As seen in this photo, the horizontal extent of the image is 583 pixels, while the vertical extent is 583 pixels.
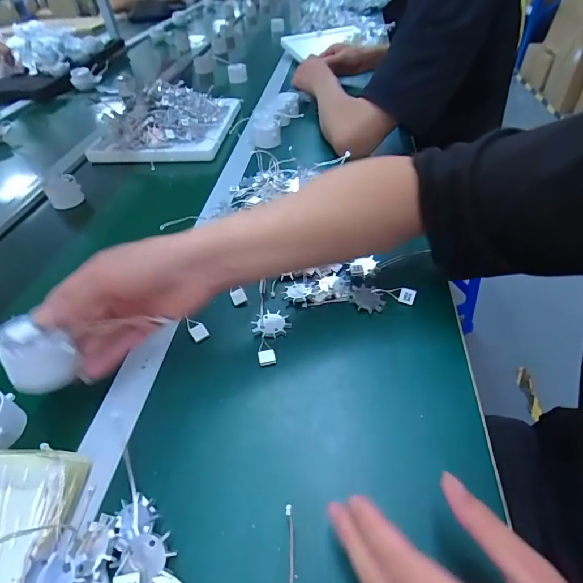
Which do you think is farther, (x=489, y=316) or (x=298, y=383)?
(x=489, y=316)

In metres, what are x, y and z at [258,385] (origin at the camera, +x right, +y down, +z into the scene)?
(-0.030, 0.087, 0.343)

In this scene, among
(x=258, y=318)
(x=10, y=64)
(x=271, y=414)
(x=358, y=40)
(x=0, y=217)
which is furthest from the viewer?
(x=358, y=40)

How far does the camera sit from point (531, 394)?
3.572ft

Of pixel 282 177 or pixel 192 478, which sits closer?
pixel 192 478

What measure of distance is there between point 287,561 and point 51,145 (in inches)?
53.39

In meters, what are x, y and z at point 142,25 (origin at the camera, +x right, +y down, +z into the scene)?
(-0.693, -1.234, 1.715)

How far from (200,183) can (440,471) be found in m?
0.669

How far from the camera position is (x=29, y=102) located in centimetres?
100.6

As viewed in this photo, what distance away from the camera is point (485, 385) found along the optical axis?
1.155m

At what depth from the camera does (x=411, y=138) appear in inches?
25.28

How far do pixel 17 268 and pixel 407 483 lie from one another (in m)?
1.308

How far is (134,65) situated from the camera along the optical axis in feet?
4.953

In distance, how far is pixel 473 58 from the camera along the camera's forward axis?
57.9cm

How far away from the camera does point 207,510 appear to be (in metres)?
0.276

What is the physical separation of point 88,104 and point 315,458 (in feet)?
3.791

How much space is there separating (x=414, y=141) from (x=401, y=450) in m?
0.544

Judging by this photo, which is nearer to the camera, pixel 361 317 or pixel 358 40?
pixel 361 317

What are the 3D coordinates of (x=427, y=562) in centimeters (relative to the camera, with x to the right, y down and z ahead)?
(7.0, 14.0, 19.1)

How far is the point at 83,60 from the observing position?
45.20 inches

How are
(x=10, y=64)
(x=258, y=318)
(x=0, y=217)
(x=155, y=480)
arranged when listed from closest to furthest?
(x=155, y=480), (x=258, y=318), (x=0, y=217), (x=10, y=64)

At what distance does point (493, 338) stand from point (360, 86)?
2.936ft

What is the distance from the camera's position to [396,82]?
1.939ft
